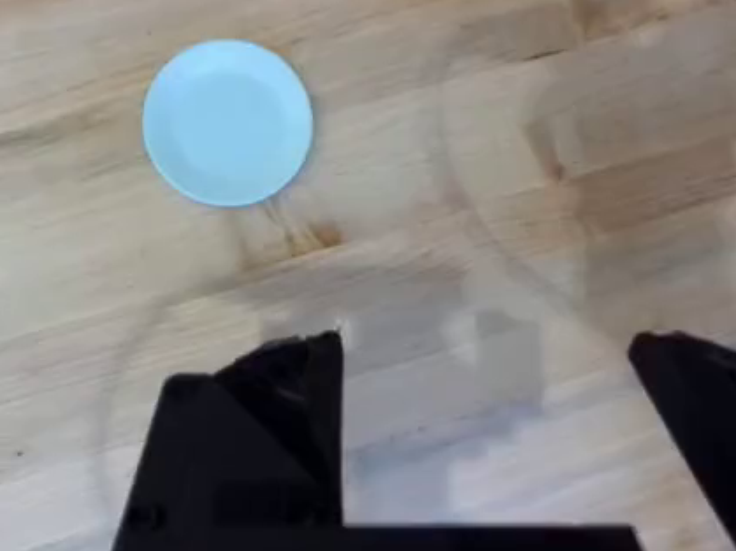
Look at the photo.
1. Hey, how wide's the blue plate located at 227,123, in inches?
5 in or so.
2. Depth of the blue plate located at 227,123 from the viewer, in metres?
Maybe 0.44 m.
